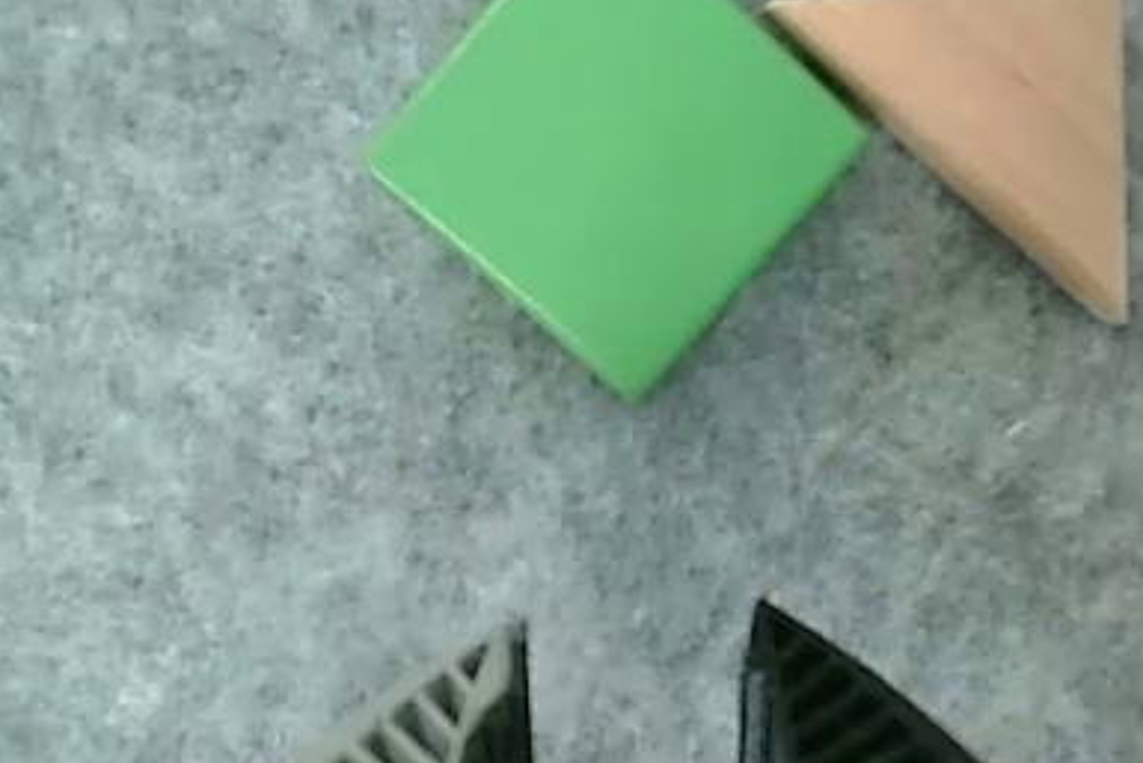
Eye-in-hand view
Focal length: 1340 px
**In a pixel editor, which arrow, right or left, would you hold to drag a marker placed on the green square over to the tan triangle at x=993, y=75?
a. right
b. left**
a

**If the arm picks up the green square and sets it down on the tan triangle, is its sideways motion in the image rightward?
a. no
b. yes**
b

